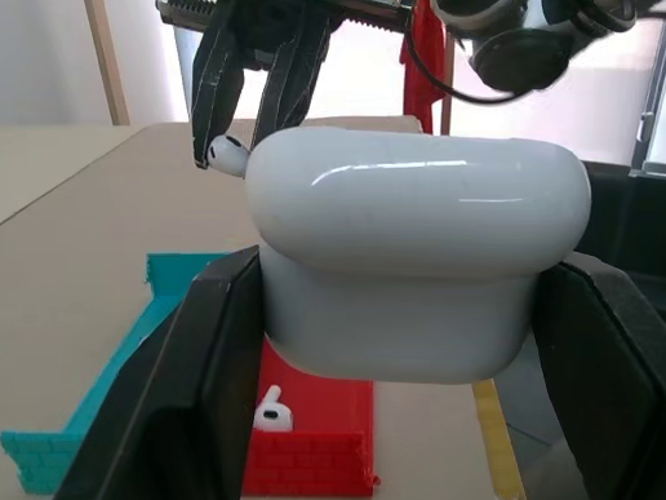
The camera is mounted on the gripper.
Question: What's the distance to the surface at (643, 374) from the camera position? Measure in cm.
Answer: about 6.1 cm

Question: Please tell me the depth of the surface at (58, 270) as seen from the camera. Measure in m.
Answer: about 0.390 m

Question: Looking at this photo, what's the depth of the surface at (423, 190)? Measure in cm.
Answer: about 7.4 cm

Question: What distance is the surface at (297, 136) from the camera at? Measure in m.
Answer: about 0.080 m

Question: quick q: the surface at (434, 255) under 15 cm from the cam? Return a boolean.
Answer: true

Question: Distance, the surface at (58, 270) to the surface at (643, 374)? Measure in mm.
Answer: about 413 mm

